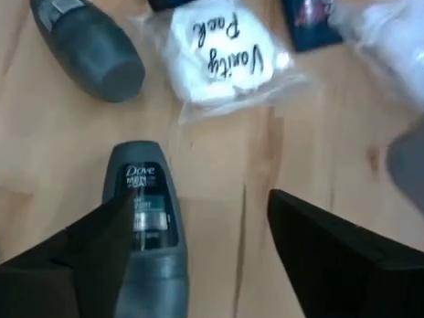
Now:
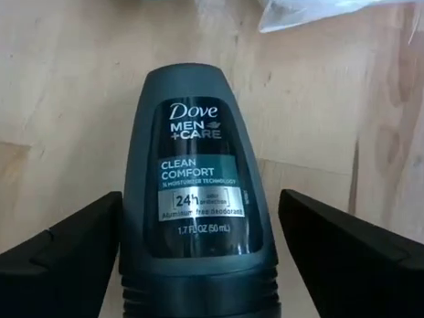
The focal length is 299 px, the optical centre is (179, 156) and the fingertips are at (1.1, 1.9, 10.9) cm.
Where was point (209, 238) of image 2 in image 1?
[149, 240]
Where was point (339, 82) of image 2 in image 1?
[231, 149]
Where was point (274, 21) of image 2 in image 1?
[190, 115]
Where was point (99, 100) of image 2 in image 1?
[79, 164]
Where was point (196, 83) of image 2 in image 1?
[143, 153]
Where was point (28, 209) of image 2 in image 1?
[32, 237]
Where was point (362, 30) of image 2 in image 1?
[245, 117]
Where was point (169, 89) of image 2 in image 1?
[126, 157]
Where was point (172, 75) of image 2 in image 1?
[129, 148]
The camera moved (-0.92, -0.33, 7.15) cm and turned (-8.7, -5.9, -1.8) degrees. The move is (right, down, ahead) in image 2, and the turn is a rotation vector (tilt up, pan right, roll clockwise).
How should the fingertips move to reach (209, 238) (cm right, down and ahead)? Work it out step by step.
Match in image 1: (149, 240)
Lens distortion: small
Corrected for the turn = (149, 240) rotated by (8.7, 5.9, 1.8) degrees = (179, 192)
Disparity in y = 192 − 238 = -46 px
Pixels from centre = 192 − 156 = 36 px
Depth = (focal length × move down − pixels from centre × move ahead) / disparity = (299 × (-0.33) − 36 × 7.15) / (-46) = (-98.67 − 257.4) / (-46) = -356.07 / (-46) = 7.7 cm
Right of the camera = (x − centre x) × depth / focal length = (209 − 179) × 7.7 / 299 = 0.8 cm
Down from the camera = (y − centre y) × depth / focal length = (238 − 156) × 7.7 / 299 = 2.1 cm
Offset = (right, down, depth) − fingertips = (0.8, 2.1, 7.7) − (1.1, 1.9, 10.9) = (-0.3, 0.2, -3.2) cm
Is that point where the fingertips would close? maybe
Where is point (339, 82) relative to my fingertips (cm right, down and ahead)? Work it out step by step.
Match in image 1: (231, 149)
Lens distortion: small
Corrected for the turn = (231, 149) rotated by (8.7, 5.9, 1.8) degrees = (265, 105)
Disparity in x = 265 − 339 = -74 px
Pixels from centre = 265 − 179 = 86 px
Depth = (focal length × move right − pixels from centre × move ahead) / disparity = (299 × (-0.92) − 86 × 7.15) / (-74) = (-275.08 − 614.9) / (-74) = -889.98 / (-74) = 12.0 cm
Right of the camera = (x − centre x) × depth / focal length = (339 − 179) × 12.0 / 299 = 6.4 cm
Down from the camera = (y − centre y) × depth / focal length = (82 − 156) × 12.0 / 299 = -3.0 cm
Offset = (right, down, depth) − fingertips = (6.4, -3.0, 12.0) − (1.1, 1.9, 10.9) = (5.3, -4.9, 1.1) cm
Is that point where the fingertips would close? no
